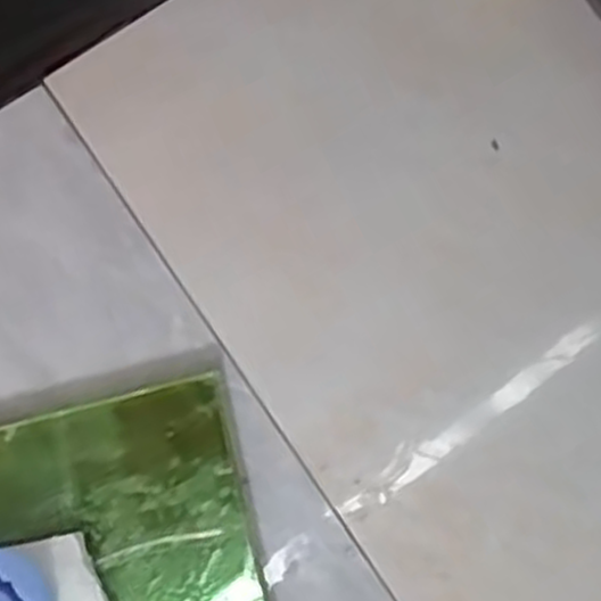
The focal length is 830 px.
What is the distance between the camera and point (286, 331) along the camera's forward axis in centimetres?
17.7

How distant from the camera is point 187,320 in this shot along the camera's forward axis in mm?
175

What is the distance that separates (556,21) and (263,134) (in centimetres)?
6.8

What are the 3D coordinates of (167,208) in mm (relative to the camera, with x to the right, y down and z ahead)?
(-29, -20, 178)

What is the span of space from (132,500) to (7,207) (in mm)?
66

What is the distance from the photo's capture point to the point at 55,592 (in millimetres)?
161

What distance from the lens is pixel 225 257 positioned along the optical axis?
179 millimetres

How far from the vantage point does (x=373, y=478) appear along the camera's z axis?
6.82 inches

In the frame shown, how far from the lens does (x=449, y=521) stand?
174 millimetres

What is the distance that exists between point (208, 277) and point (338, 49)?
2.33 inches

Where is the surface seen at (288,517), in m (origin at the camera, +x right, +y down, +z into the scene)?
(-0.002, 0.043, 0.172)

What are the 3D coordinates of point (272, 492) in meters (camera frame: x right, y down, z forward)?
(-0.006, 0.038, 0.173)

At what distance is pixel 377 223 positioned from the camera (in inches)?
7.18

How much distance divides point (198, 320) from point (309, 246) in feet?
0.095

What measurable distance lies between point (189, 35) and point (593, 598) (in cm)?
14.4

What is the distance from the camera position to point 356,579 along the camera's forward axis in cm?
17.2

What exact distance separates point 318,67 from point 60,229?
0.067m

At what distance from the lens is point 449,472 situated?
0.574ft
